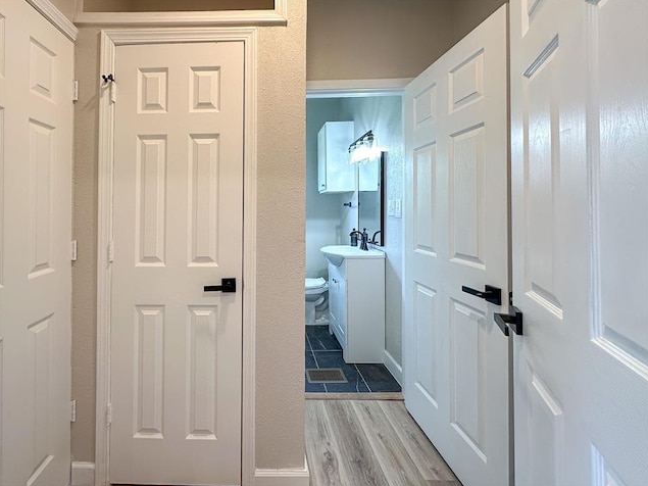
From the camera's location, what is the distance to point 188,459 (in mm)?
1699

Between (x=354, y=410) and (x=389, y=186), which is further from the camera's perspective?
(x=389, y=186)

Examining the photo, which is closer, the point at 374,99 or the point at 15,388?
the point at 15,388

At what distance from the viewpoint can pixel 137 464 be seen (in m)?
1.70

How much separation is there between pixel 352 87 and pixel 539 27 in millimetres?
1666

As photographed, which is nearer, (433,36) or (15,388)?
(15,388)

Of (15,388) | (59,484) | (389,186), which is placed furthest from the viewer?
(389,186)

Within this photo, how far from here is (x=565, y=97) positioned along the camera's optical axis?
29.6 inches

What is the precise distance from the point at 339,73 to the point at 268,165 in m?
1.14

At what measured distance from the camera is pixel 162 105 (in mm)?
1692

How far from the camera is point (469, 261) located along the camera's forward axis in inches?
66.6

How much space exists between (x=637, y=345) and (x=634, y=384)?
6 centimetres

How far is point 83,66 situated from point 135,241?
84cm

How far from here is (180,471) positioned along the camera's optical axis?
5.58 ft

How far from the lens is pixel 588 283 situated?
0.67 metres

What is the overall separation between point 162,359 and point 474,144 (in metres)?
1.73

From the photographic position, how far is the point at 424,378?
2.11 m

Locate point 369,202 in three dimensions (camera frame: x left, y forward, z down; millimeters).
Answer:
(-442, 3528, -387)

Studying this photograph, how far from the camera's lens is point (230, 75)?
1.69 metres

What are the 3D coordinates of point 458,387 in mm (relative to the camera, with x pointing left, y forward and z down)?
(-649, 1767, 696)

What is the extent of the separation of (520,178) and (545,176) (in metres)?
0.17

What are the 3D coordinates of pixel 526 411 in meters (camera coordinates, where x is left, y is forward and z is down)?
(-0.56, 1.01, 0.46)

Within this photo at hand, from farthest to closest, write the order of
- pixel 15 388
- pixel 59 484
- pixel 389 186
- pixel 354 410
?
pixel 389 186
pixel 354 410
pixel 59 484
pixel 15 388
